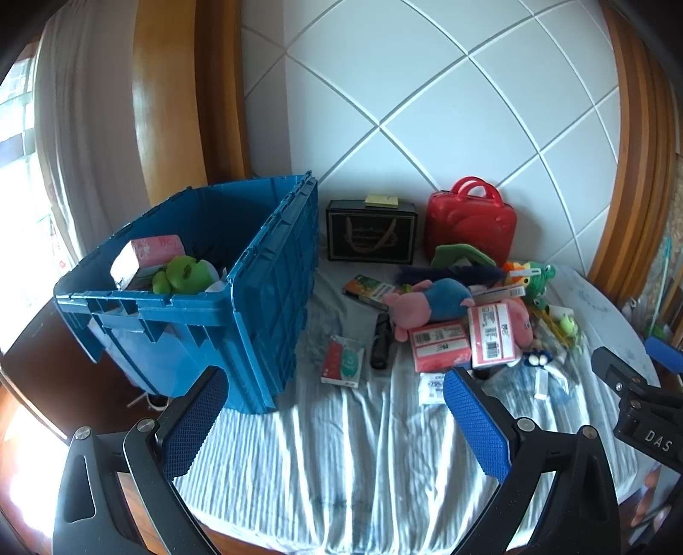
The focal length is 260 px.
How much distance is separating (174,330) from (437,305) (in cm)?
46.5

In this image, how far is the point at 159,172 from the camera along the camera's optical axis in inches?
27.74

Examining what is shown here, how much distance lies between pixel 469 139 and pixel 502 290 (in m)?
0.524

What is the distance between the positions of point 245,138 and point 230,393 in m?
0.752

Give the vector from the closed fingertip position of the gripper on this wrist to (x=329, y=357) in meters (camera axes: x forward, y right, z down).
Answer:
(0.377, -0.013, 0.095)

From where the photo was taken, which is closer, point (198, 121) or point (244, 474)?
point (244, 474)

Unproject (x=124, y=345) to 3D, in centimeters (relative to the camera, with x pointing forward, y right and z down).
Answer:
(32.8, -35.6, 9.0)

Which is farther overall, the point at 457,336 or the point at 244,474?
the point at 457,336

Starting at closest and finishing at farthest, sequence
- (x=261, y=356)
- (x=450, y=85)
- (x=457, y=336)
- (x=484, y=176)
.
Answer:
1. (x=261, y=356)
2. (x=457, y=336)
3. (x=450, y=85)
4. (x=484, y=176)

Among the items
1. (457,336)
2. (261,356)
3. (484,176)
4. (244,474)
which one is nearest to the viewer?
(261,356)

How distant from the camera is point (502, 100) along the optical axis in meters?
0.563

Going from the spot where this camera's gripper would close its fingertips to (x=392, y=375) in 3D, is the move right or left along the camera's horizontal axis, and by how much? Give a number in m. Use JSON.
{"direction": "right", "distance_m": 0.107}

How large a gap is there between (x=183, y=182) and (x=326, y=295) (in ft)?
2.024

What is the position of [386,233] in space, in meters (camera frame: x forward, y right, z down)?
(0.775, 0.151, -0.176)

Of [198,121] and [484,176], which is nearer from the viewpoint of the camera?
[198,121]

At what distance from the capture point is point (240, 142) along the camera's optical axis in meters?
0.688

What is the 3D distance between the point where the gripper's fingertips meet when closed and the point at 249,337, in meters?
0.150

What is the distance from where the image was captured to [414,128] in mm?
692

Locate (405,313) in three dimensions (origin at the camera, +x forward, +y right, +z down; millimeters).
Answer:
(519, 139, 44)

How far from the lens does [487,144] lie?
670 mm

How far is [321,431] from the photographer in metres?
0.402

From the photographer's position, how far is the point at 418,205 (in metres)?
0.844

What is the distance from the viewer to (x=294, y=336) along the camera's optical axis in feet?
1.342

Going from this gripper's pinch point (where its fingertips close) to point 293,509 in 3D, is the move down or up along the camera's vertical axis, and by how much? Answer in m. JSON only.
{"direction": "down", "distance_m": 0.287}

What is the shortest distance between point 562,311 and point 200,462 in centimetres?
93.1

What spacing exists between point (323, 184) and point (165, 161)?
571 mm

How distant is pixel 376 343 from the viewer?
1.733ft
